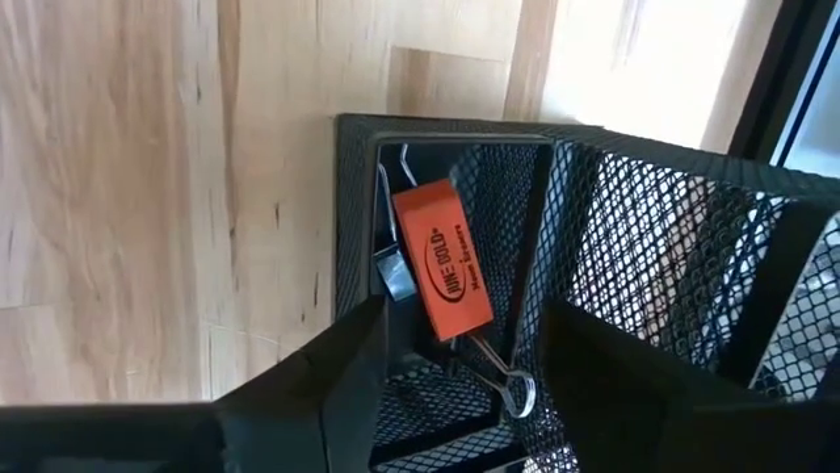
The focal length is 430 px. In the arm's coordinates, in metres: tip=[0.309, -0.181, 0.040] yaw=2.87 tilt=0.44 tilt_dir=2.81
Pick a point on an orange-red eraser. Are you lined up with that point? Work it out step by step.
Orange-red eraser: pixel (442, 279)
Going straight down, the gripper lands at: (416, 262)
Offset right in the image ≈ 0.009 m
Offset up in the image ≈ -0.007 m
Image right, in the arm's axes = (cos(yaw), sin(yaw)) = (cos(2.87), sin(2.87)) = (-0.963, 0.268)
Image up, in the arm's axes = (-sin(yaw), cos(yaw)) = (-0.268, -0.963)
Move = offset right × image right + offset up × image up = 0.009 × (-0.963, 0.268) + (-0.007) × (-0.268, -0.963) = (-0.007, 0.009) m
Target = tip + move = (0.309, -0.181) + (-0.007, 0.009) = (0.302, -0.172) m
Length of the move = √((-0.007)² + 0.009²) = 0.011 m
Lined up (within 0.02 m)? 0.011 < 0.02, so yes
